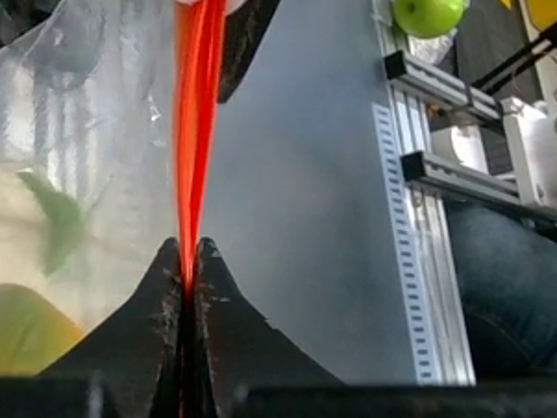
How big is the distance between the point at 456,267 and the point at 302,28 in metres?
0.35

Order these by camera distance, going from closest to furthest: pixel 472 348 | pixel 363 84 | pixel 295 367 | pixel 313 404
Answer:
pixel 313 404, pixel 295 367, pixel 363 84, pixel 472 348

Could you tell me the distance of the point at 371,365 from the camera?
657mm

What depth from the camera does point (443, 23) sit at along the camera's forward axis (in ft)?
2.82

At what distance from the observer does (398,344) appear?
2.311 ft

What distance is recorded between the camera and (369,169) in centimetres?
74.3

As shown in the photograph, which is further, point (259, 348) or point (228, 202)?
point (228, 202)

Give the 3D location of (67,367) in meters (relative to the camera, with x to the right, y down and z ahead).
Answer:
(-0.025, 0.019, 0.084)

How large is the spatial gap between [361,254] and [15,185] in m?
0.41

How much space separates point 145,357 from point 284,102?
0.58 m

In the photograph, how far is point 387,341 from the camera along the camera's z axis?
69.0 cm

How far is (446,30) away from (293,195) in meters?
0.37

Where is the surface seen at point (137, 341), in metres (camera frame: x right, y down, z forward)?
(-0.018, 0.017, 0.092)

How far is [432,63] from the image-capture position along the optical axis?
3.050 feet

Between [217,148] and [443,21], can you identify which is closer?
[217,148]

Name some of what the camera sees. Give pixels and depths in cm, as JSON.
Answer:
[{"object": "red-orange zipper strip", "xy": [200, 71], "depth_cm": 13.9}]

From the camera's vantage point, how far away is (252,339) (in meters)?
0.10

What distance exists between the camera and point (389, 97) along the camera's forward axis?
0.82m
